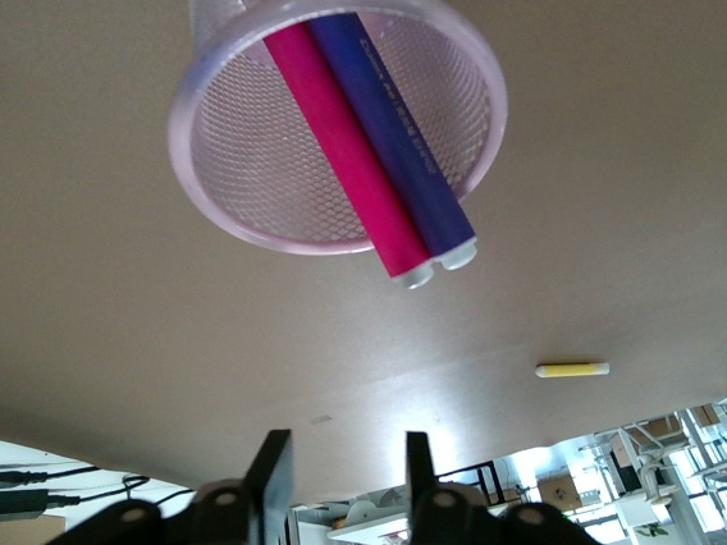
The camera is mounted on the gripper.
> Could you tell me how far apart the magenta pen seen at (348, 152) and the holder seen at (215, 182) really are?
40mm
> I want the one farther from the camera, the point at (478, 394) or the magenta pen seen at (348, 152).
the point at (478, 394)
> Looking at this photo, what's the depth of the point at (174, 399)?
502mm
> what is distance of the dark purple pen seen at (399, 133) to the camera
140mm
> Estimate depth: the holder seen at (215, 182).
147mm
